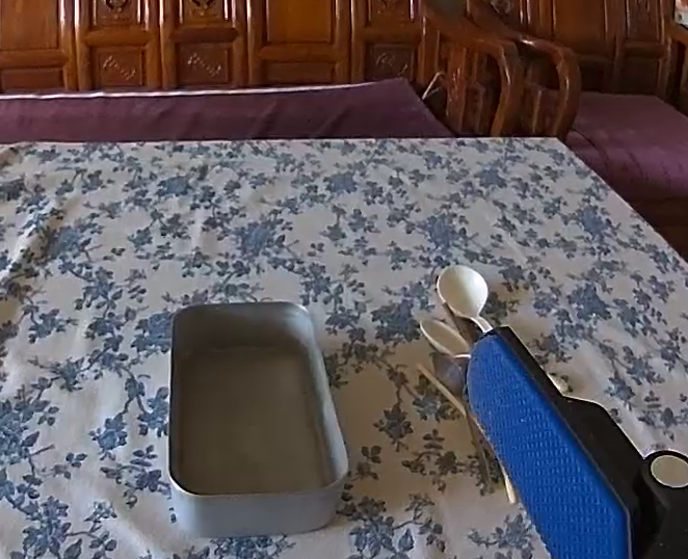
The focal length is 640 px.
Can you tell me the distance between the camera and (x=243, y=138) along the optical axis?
1.277m

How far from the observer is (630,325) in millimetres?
666

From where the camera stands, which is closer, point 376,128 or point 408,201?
point 408,201

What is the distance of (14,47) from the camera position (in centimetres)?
141.8

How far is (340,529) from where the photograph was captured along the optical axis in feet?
1.470

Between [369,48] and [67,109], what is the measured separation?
786 mm

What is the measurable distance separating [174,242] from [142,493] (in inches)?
14.07

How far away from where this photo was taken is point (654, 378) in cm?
59.8

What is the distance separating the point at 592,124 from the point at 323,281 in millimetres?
1020

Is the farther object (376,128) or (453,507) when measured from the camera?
(376,128)

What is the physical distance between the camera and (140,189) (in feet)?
2.740

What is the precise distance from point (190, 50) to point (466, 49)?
2.287ft

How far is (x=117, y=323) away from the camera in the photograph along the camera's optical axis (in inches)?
23.87

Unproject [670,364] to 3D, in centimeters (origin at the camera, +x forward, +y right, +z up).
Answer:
(61.6, 35.0, -10.3)

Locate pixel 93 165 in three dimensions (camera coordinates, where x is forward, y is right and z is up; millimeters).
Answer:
(884, -370, 164)

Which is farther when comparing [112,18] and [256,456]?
[112,18]

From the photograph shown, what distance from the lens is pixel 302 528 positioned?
43.6 cm
